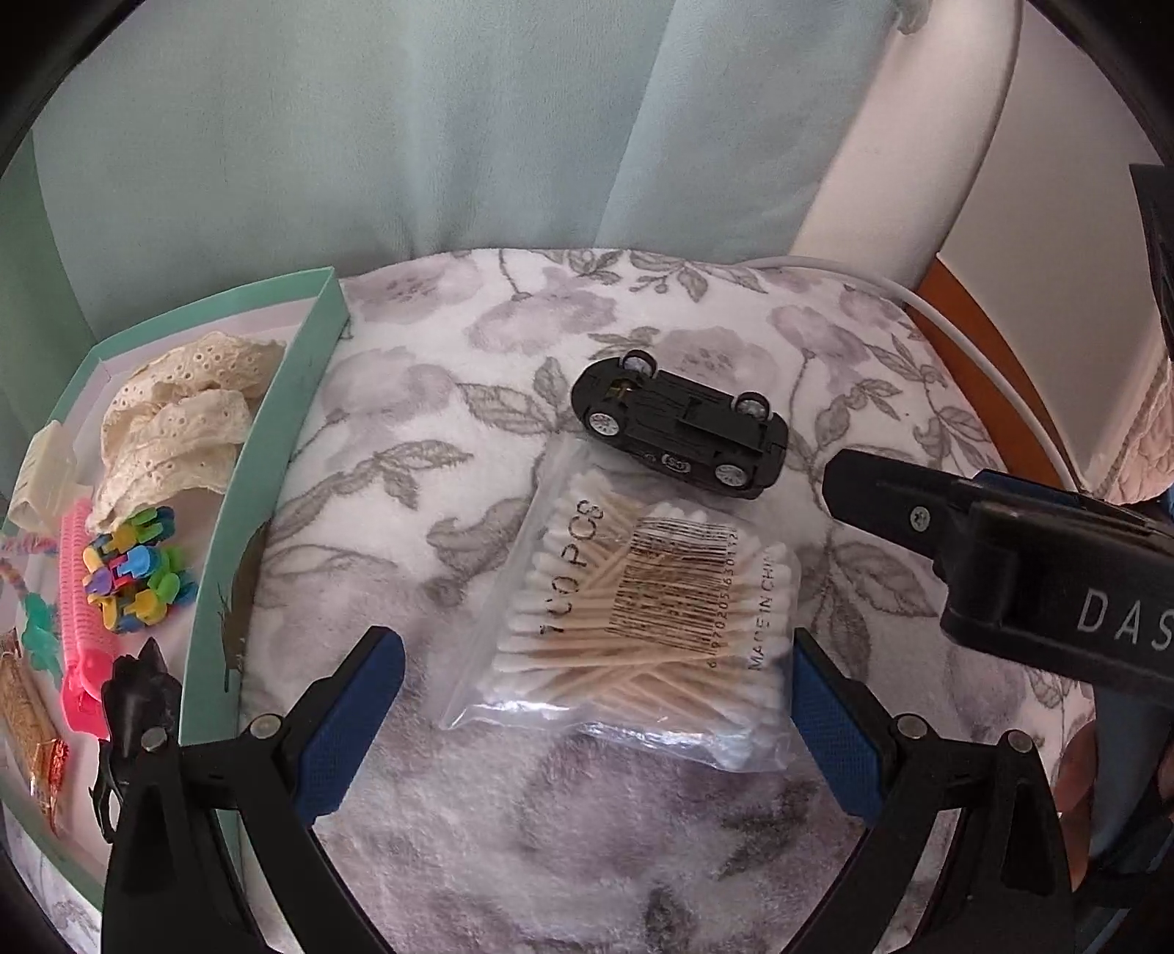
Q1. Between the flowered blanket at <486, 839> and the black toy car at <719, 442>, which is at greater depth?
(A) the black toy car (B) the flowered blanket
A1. (A)

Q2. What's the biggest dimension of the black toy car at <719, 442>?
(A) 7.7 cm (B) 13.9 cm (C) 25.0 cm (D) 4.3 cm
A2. (A)

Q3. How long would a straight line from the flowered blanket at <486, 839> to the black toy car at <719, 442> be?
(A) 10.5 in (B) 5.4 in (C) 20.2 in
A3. (B)

